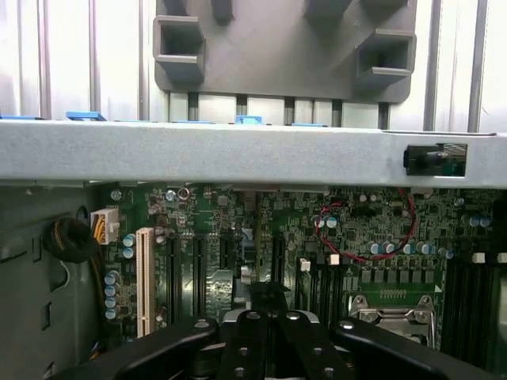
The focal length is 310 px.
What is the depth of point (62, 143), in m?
0.088
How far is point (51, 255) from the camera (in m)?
0.188
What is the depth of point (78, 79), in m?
0.247
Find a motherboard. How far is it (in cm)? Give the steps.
Location: (188, 252)
Opposite edges: (104, 260), (445, 268)
Span in pixels = √((445 − 104)² + (268 − 260)²) = 341 px
Real span ≈ 27.4 cm
Depth = focal length × real span / span in pixels = 310 × 27.4 / 341 = 24.9 cm
